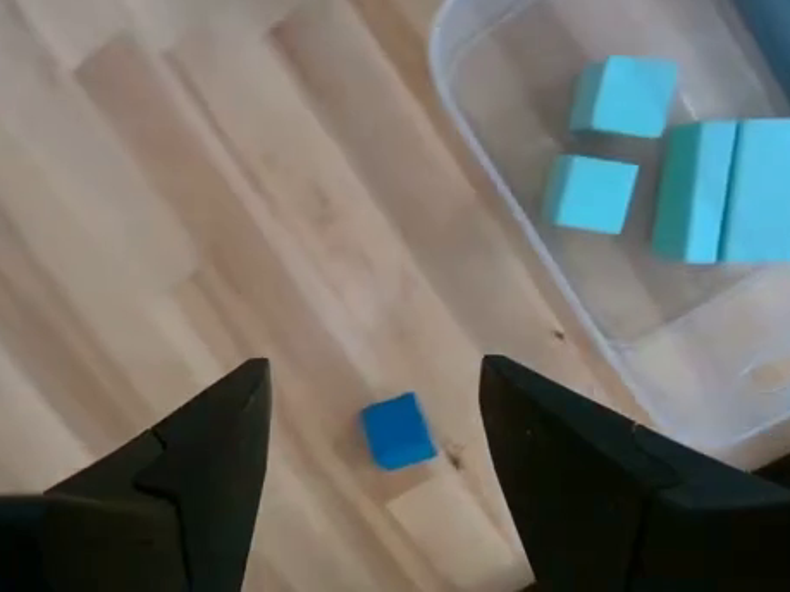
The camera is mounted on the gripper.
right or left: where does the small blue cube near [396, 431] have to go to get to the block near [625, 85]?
right
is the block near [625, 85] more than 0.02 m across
yep
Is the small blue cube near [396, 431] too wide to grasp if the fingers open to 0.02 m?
yep
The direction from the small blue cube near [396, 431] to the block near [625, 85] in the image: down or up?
up
